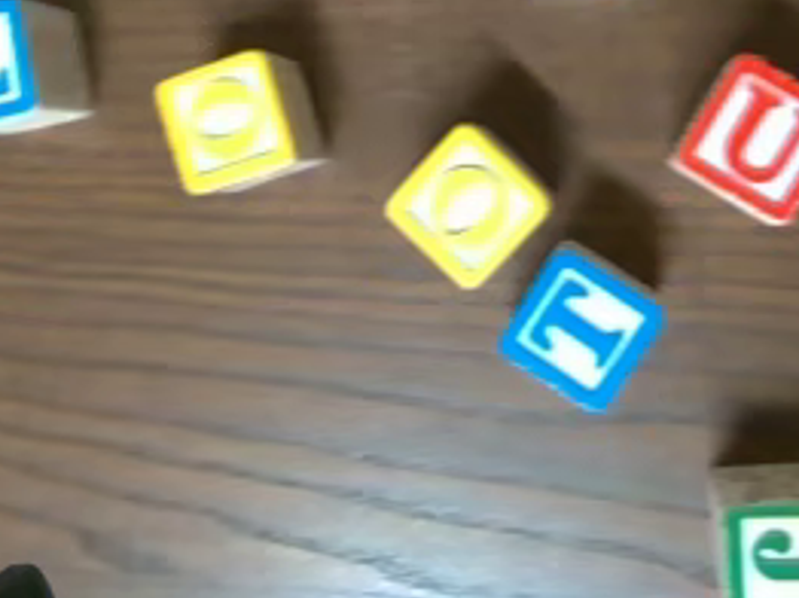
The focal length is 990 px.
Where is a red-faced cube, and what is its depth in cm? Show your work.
Position in the image: (760, 141)
Edge pixels: (727, 201), (798, 80)
Size in the image = sqrt((798 - 727)^2 + (201 - 80)^2) = 140 px
True size ≈ 3.2 cm
Distance from the camera = focal length * true size / size in the image = 990 * 3.2 / 140 = 22.6 cm
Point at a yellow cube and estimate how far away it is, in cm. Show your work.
Position in the image: (471, 202)
Edge pixels: (422, 251), (515, 158)
Size in the image = sqrt((515 - 422)^2 + (251 - 158)^2) = 132 px
True size ≈ 3.2 cm
Distance from the camera = focal length * true size / size in the image = 990 * 3.2 / 132 = 24.0 cm
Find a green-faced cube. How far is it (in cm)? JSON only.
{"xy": [782, 514], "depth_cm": 23.6}
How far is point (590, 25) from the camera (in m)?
0.26
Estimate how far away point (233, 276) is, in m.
0.28
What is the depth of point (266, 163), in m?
0.25
